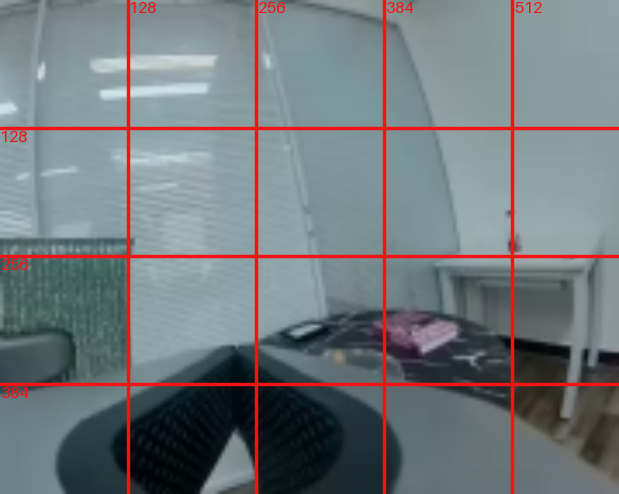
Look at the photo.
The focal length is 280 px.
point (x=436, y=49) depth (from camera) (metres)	1.673
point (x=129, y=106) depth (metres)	0.872
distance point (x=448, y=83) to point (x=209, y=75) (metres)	1.574
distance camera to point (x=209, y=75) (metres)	1.033
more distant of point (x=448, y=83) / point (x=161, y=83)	point (x=448, y=83)
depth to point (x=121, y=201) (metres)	0.874
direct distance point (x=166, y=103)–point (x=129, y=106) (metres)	0.156
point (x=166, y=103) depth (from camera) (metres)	0.946
